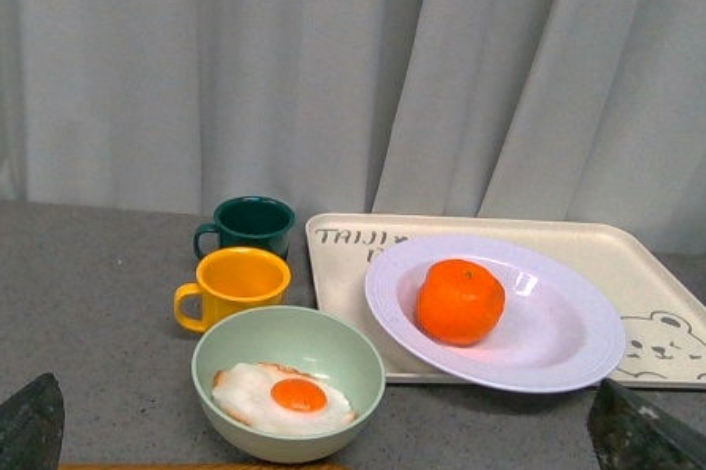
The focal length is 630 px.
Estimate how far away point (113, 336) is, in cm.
54.9
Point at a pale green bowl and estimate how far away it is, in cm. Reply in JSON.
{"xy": [293, 336], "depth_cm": 49.9}
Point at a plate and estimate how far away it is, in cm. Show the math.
Location: (557, 339)
Edges: (364, 280), (624, 345)
Size in the image = √((624 - 364)² + (345 - 280)²) = 268 px
Real size ≈ 22.4 cm
Distance = focal length × real size / size in the image = 630 × 22.4 / 268 = 52.7 cm
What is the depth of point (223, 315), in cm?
50.2
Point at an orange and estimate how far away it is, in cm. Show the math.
Location: (459, 301)
Edges: (421, 285), (498, 320)
Size in the image = √((498 - 421)² + (320 - 285)²) = 85 px
Real size ≈ 6.9 cm
Distance = focal length × real size / size in the image = 630 × 6.9 / 85 = 51.1 cm
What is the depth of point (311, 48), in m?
0.621
